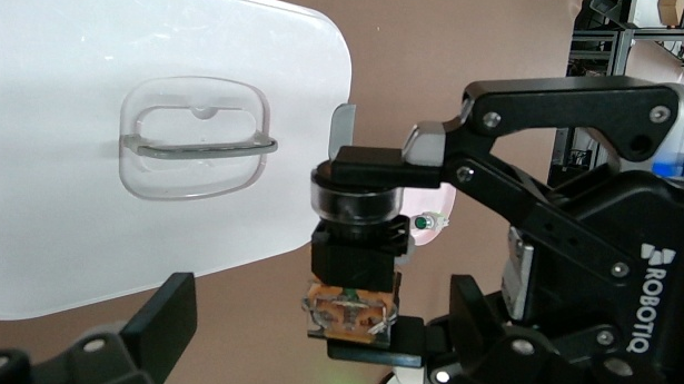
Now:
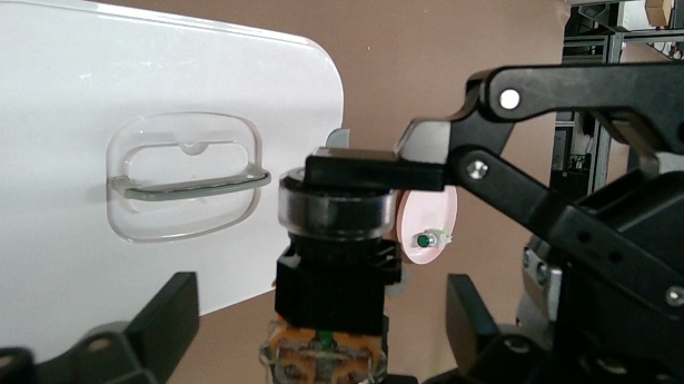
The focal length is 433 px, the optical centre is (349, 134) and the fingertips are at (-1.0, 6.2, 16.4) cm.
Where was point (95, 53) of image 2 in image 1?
[112, 12]
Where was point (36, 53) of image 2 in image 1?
[55, 8]
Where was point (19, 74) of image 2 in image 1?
[39, 27]
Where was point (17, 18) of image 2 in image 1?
out of view
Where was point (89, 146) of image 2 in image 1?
[103, 104]
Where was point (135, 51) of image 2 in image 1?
[150, 13]
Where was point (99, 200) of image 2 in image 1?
[111, 157]
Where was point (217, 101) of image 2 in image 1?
[229, 68]
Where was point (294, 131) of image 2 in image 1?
[301, 103]
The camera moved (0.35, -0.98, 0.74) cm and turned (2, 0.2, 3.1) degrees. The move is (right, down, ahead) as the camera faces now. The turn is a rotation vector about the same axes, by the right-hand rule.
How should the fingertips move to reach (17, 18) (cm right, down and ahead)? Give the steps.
Same point in image 1: out of view, so can't triangulate
Estimated depth ≈ 24.2 cm
Right of the camera ≈ -18.8 cm
Down from the camera ≈ -6.6 cm
Offset = (right, down, depth) - fingertips = (-18.8, -6.6, 24.2) - (-1.0, 6.2, 16.4) = (-17.8, -12.8, 7.8) cm
Between the fingers? no
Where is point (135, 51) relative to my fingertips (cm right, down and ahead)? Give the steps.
Same point in image 1: (150, 13)
Lens distortion: small, but the shift is too small to rely on once the turn is undone
Estimated depth ≈ 29.0 cm
Right of the camera ≈ -14.5 cm
Down from the camera ≈ -5.6 cm
Offset = (right, down, depth) - fingertips = (-14.5, -5.6, 29.0) - (-1.0, 6.2, 16.4) = (-13.5, -11.8, 12.6) cm
Between the fingers? no
